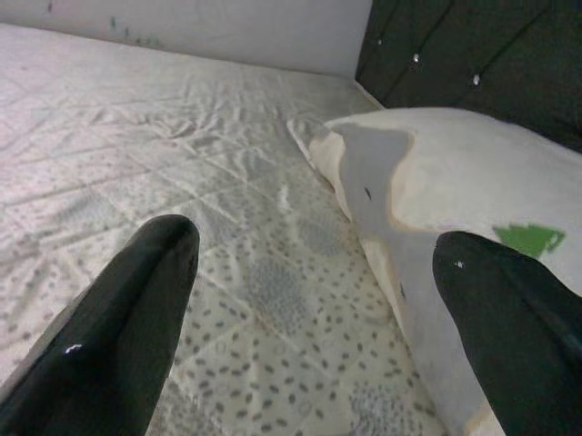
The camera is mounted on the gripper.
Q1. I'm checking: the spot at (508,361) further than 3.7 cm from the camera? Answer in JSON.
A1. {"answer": true}

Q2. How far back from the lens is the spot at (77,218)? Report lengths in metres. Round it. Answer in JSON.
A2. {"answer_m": 0.44}

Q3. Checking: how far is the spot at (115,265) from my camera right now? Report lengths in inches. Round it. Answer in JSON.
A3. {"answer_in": 3}

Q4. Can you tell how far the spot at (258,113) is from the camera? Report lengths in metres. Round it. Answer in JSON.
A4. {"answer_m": 0.88}

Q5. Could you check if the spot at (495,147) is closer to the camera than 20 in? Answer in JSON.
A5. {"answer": true}

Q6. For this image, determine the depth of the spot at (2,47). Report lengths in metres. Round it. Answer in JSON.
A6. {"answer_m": 0.93}

